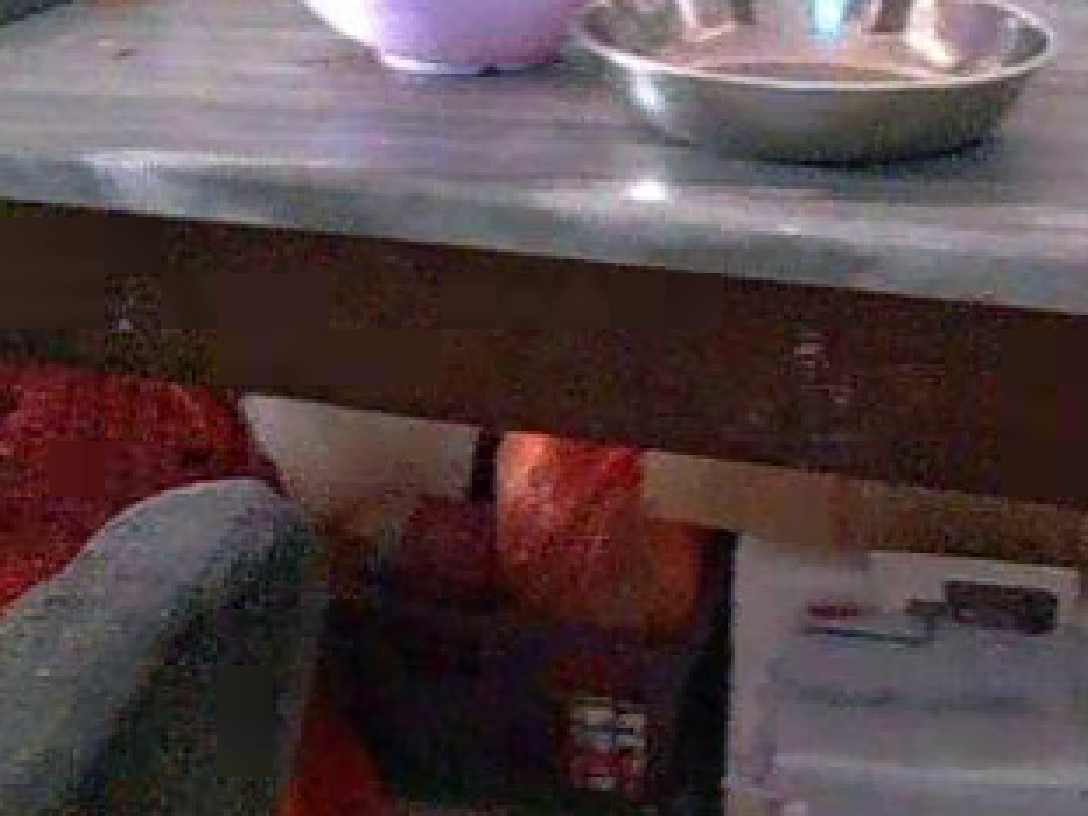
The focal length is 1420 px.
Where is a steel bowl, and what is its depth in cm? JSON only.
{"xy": [879, 57], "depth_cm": 49.0}
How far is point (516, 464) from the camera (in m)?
1.105
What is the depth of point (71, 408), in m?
0.840
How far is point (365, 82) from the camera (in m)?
0.504
